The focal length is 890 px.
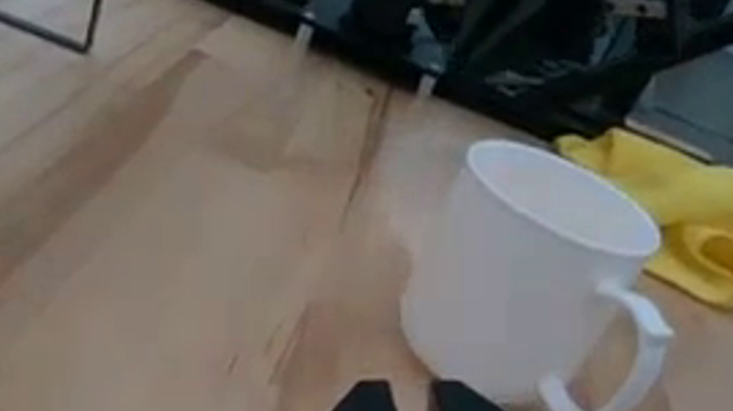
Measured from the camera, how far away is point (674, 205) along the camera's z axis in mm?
626

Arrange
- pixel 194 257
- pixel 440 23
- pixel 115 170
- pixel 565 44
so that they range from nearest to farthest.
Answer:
pixel 194 257 → pixel 115 170 → pixel 565 44 → pixel 440 23

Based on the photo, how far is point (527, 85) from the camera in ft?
2.534

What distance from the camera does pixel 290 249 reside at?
439 millimetres

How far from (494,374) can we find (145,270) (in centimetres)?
15.5

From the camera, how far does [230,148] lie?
514mm

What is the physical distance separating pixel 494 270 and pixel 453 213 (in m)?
0.031

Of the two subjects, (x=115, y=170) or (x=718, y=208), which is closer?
(x=115, y=170)

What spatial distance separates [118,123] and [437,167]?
0.729 ft

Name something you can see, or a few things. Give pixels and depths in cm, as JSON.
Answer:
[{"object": "mug", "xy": [529, 287], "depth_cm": 34.3}]

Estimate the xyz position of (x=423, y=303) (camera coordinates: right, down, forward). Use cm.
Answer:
(2.5, 4.3, 38.2)

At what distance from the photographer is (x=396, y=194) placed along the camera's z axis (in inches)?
21.40

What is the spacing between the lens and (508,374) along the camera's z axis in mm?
365

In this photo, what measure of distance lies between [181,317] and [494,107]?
453mm

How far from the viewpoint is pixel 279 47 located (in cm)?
70.7

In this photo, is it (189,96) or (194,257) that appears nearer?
(194,257)

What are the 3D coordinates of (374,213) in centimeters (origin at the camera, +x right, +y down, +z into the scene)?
(0.4, 0.6, 50.9)

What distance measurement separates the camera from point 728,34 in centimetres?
72.3
